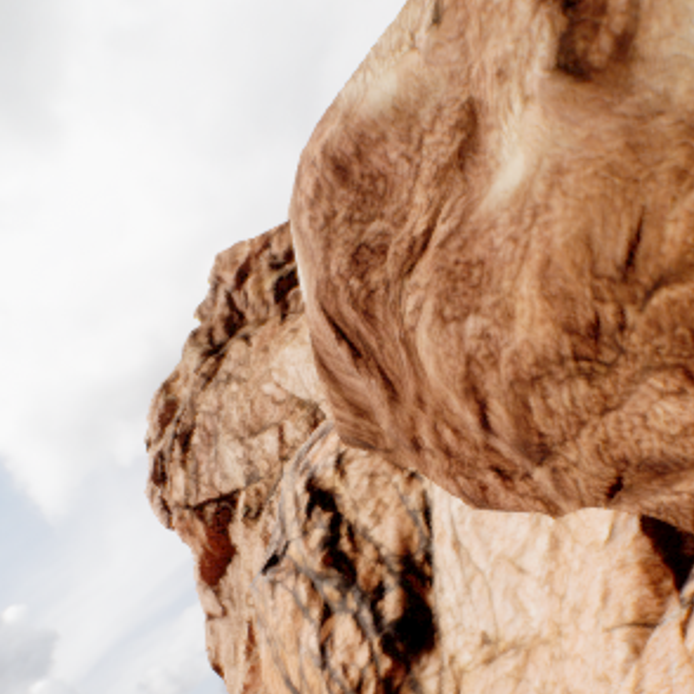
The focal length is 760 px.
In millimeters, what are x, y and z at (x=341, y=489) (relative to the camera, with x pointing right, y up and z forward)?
(-129, -3115, 15805)

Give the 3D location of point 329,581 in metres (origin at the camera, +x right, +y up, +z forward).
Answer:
(-0.36, -4.80, 14.68)

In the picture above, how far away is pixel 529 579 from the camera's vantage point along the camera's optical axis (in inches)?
435

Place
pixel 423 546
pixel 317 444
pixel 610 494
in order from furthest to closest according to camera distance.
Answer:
pixel 317 444 → pixel 423 546 → pixel 610 494

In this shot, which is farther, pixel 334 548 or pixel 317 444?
pixel 317 444

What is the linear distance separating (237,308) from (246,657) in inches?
765

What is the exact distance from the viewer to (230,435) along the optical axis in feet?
109

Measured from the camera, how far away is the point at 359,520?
1512 cm

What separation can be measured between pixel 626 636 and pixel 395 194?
7536mm

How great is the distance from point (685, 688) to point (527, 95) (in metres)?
6.81

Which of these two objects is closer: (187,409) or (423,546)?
(423,546)

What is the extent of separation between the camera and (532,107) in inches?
370

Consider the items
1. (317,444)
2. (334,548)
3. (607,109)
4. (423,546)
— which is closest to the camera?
(607,109)

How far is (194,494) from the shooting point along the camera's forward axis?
116 ft

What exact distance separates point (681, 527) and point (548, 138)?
4.82 metres

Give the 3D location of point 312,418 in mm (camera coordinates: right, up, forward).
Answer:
(-1350, -3009, 29654)

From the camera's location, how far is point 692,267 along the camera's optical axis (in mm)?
7651

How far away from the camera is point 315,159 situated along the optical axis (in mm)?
14180

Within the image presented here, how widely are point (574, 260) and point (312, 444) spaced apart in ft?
31.9

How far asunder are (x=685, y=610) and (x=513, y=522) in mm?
3958

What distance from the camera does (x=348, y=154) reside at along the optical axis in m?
13.3

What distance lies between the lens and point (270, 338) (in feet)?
110

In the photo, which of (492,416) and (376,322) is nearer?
(492,416)
